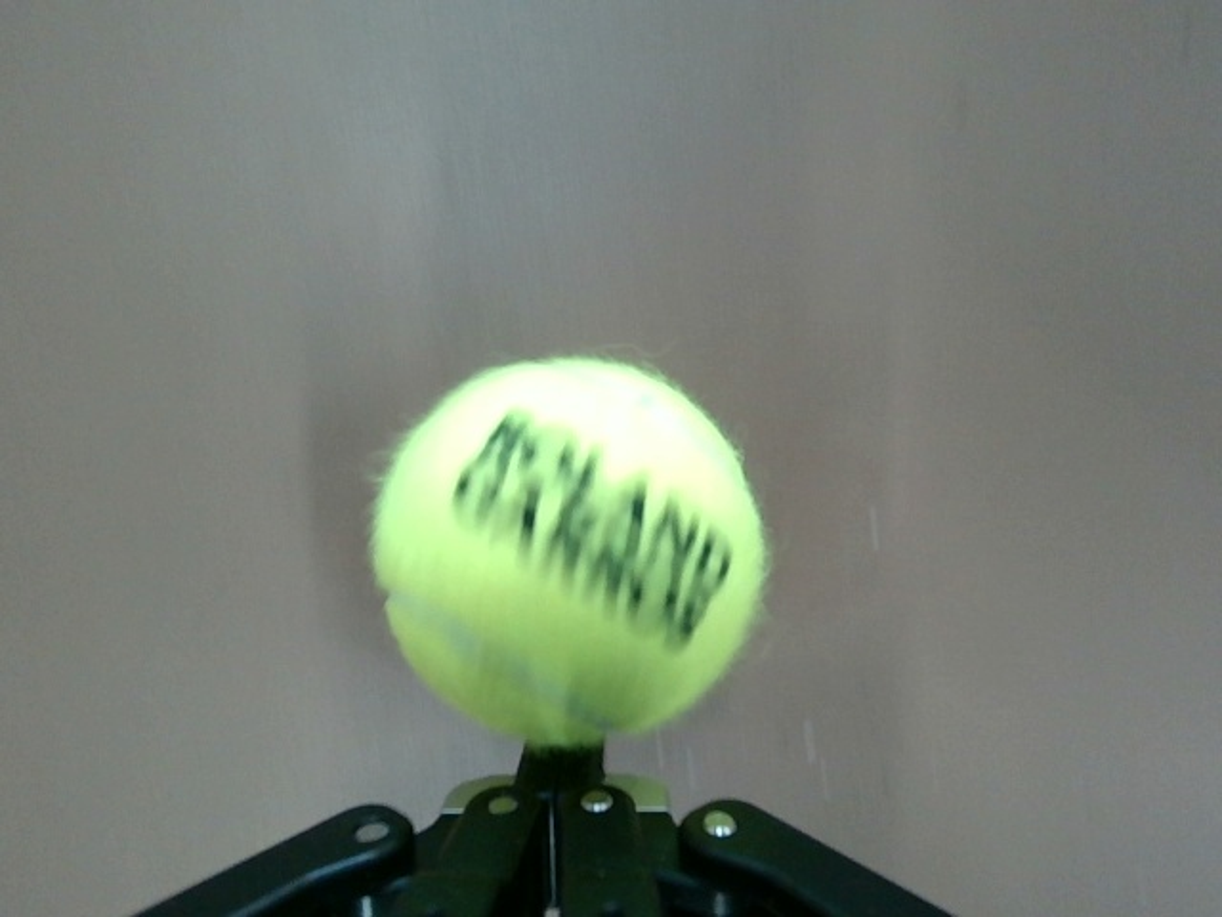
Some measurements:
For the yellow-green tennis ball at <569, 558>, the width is 7cm.
